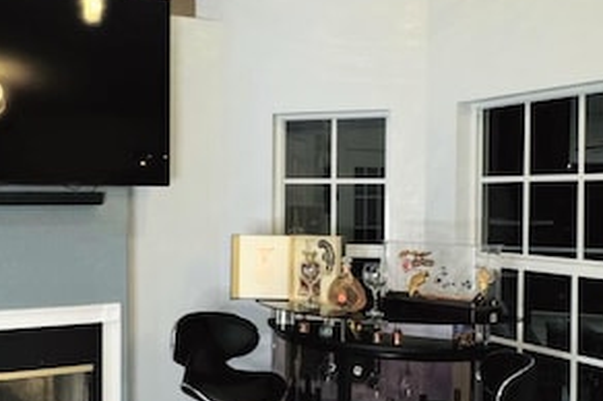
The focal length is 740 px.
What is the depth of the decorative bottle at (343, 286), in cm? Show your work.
Opposite edges: (345, 262), (345, 316)
True span ≈ 25.1 cm
Span in the image = 316 − 262 = 54 px
Distance from the camera = focal length × true span / span in the image = 740 × 25.1 / 54 = 344.0 cm
